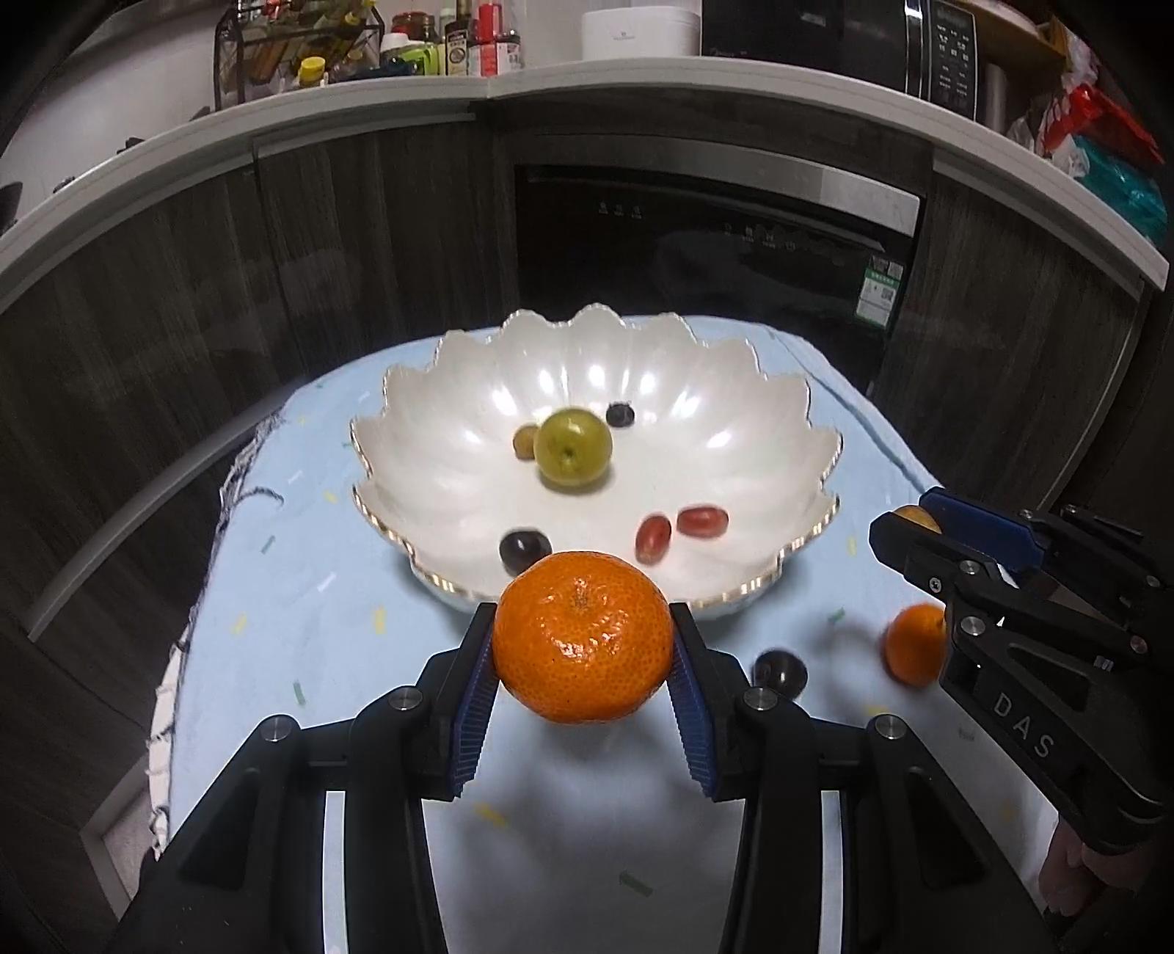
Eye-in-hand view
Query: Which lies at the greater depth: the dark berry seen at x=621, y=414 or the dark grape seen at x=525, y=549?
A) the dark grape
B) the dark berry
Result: B)
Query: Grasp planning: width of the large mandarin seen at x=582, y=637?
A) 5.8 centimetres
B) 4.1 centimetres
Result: B)
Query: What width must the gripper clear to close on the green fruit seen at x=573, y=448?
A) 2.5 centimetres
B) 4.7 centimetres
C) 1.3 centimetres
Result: B)
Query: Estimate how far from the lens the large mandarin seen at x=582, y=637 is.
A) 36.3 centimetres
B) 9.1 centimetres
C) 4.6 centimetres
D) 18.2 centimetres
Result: B)
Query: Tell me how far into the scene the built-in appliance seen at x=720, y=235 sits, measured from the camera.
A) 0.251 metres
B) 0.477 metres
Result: B)
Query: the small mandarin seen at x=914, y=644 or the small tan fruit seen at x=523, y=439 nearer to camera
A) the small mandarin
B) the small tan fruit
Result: A)
